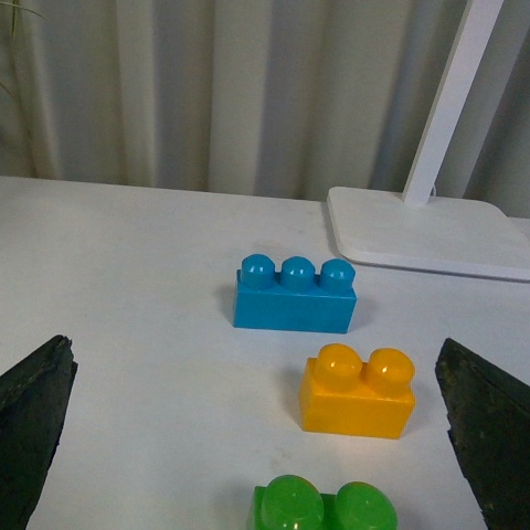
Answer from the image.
lateral correction for the blue brick at x=295, y=294: right
planar gripper move to the yellow block (metres): 0.082 right, 0.131 down
finger-to-green brick at x=320, y=509 gap (metres): 0.132
